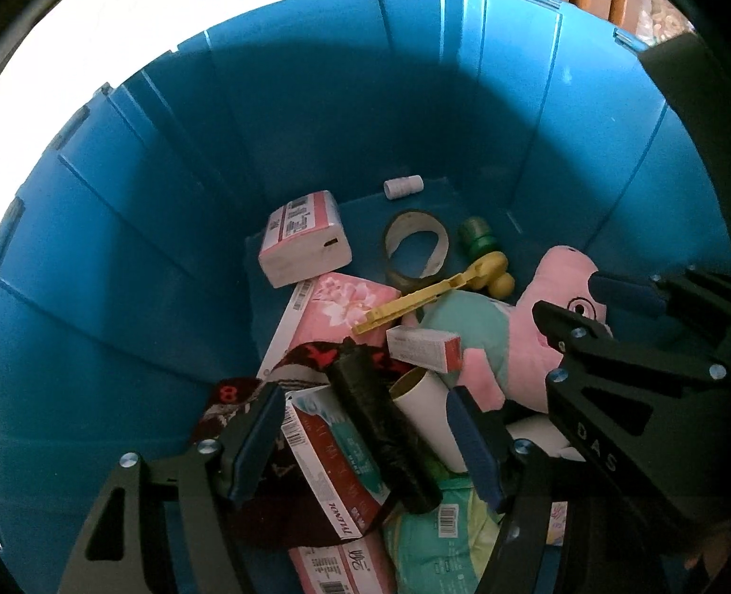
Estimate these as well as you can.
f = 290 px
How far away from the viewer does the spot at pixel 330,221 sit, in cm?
25.6 cm
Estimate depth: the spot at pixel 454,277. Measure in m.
0.256 m
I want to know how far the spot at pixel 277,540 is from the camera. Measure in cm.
14.2 cm
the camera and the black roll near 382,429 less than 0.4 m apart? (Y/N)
Y
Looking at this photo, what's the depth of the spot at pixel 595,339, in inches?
3.3 in
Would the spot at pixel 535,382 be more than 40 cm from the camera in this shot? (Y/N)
N
